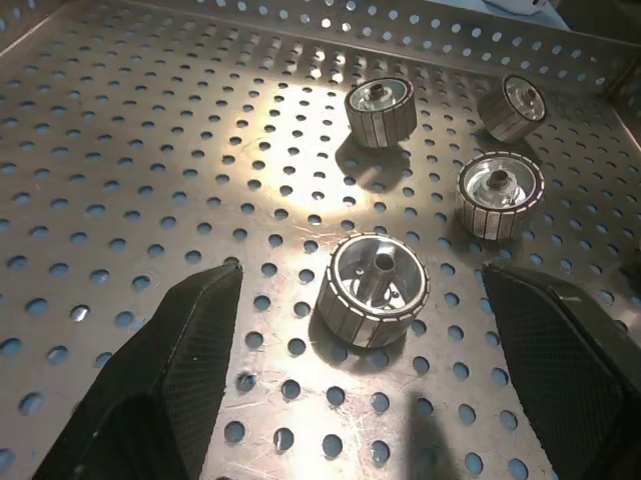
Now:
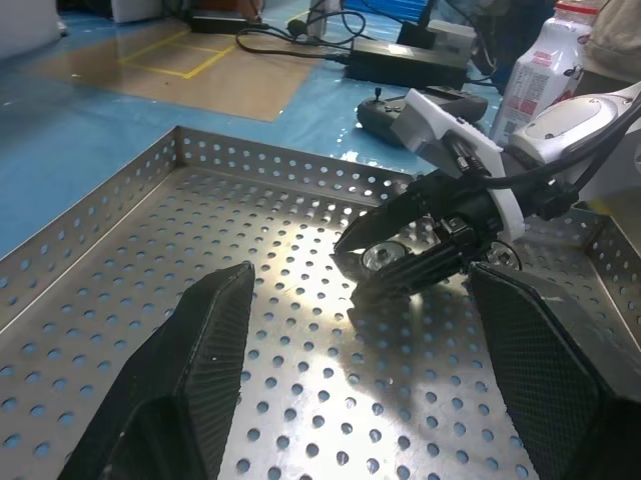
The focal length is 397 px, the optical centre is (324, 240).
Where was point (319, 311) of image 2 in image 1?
[293, 175]
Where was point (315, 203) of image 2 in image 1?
[278, 43]
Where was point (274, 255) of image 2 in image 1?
[227, 108]
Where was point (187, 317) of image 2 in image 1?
on the gripper
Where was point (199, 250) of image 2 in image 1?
[120, 102]
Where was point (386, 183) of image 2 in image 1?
[369, 13]
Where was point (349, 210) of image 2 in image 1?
[322, 51]
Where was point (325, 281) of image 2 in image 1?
[297, 139]
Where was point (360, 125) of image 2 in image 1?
out of view
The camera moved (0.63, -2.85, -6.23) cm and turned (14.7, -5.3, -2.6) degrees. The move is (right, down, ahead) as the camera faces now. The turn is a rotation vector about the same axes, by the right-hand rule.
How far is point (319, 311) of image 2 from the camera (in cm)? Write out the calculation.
Match in image 1: (293, 175)
Lens distortion: small
Corrected for the turn = (293, 175) rotated by (-14.7, 5.3, 2.6) degrees = (331, 277)
Parallax in y = 277 - 311 = -34 px
Pixels from centre = 277 - 240 = 37 px
Depth = (focal length * move down - pixels from centre * move ahead) / parallax = (397 * (-2.85) - 37 * (-6.23)) / (-34) = (-1131.45 - (-230.51)) / (-34) = -900.94 / (-34) = 26.5 cm
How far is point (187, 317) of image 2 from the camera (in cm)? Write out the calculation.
Match in image 1: it moves with the camera, so can't triangulate
Depth by eye ≈ 7.4 cm
